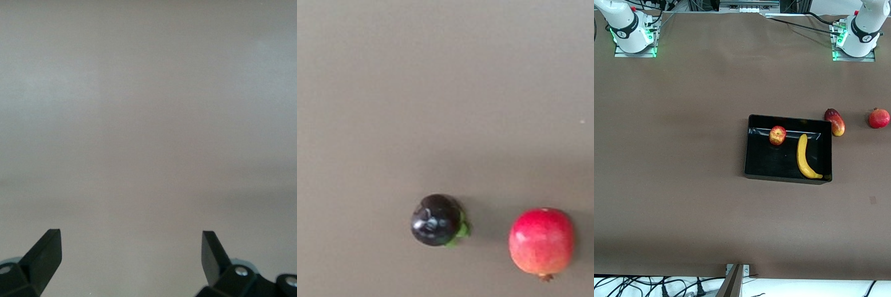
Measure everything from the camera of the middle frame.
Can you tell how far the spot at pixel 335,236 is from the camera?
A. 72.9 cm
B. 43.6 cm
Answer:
A. 72.9 cm
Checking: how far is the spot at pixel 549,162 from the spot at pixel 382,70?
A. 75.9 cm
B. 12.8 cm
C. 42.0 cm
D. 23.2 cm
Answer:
D. 23.2 cm
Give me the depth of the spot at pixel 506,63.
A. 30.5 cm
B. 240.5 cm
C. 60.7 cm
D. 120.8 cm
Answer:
C. 60.7 cm
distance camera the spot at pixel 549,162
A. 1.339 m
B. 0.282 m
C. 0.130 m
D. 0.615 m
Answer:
D. 0.615 m
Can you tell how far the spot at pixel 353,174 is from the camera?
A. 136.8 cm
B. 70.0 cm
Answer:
B. 70.0 cm
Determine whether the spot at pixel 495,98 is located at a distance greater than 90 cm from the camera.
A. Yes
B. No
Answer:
B. No
